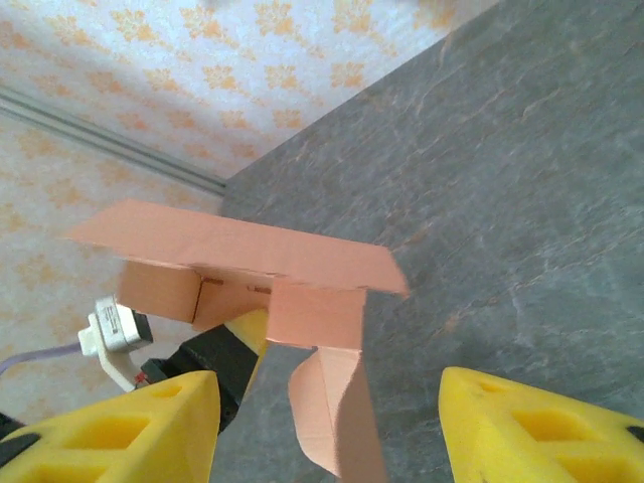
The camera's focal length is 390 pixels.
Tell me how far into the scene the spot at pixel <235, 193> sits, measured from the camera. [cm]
The spot at pixel <235, 193> appears at a camera distance of 80.7 cm.
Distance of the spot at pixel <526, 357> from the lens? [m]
The spot at pixel <526, 357> is at a depth of 0.302 m.
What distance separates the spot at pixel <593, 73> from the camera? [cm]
In this image, the depth of the spot at pixel <593, 73> is roughly 32.6 cm.
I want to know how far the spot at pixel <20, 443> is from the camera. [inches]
Along the camera's viewing axis, the spot at pixel <20, 443> is 2.4 in out.
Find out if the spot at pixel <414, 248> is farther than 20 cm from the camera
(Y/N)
Y.
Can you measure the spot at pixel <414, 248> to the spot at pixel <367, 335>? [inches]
The straight-line distance between the spot at pixel <414, 248> and the spot at pixel <367, 335> is 4.3 in.
